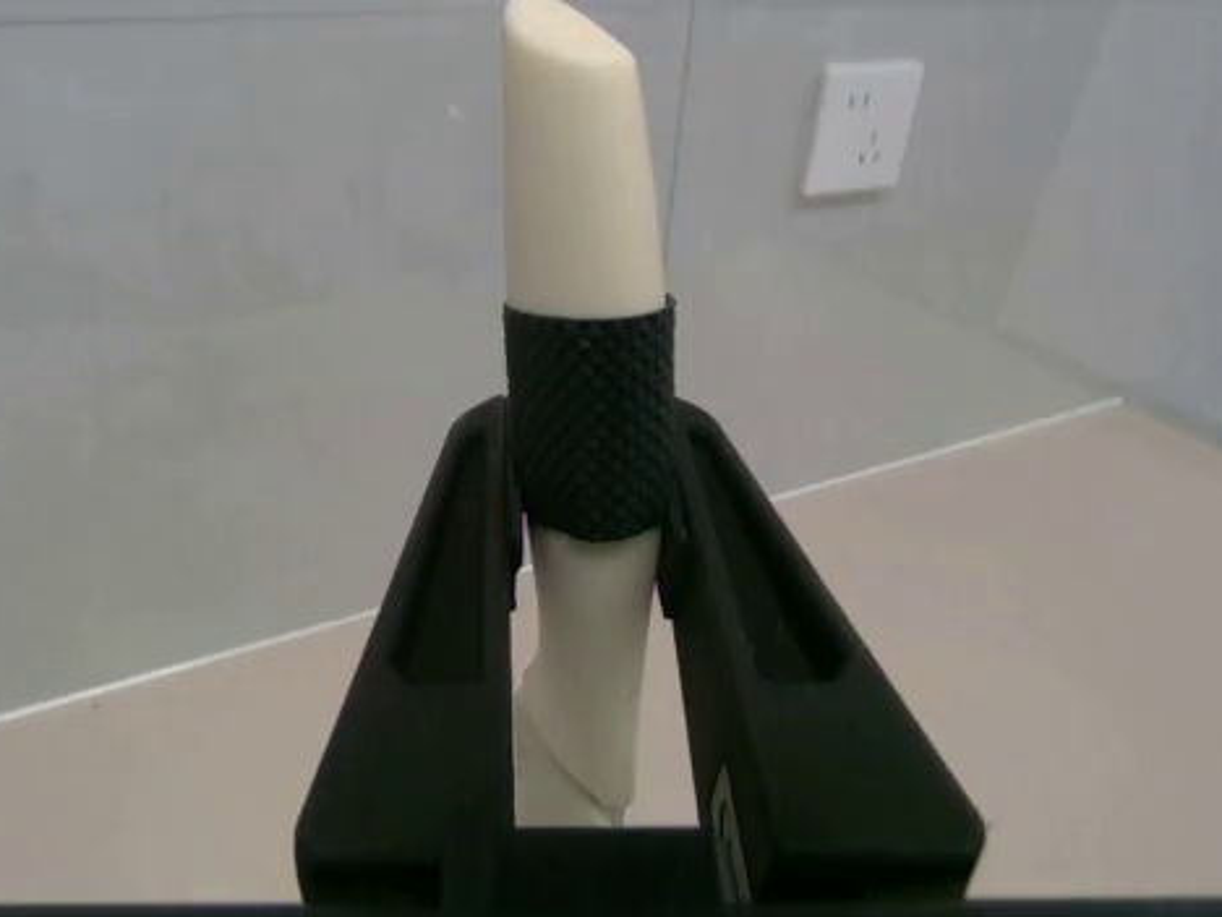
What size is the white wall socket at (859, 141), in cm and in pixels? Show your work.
Actual span ≈ 7.8 cm
Endpoints: (850, 191), (874, 62)
Span in pixels = sqrt((874 - 850)^2 + (191 - 62)^2) = 131 px
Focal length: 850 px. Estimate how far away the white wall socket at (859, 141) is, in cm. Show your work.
Distance from the camera = focal length * actual span / span in pixels = 850 * 7.8 / 131 = 50.6 cm
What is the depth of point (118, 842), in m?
0.46
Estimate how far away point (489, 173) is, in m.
0.47
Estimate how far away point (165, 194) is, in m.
0.41
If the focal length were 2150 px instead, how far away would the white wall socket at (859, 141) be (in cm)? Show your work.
Distance from the camera = focal length * actual span / span in pixels = 2150 * 7.8 / 131 = 128.0 cm
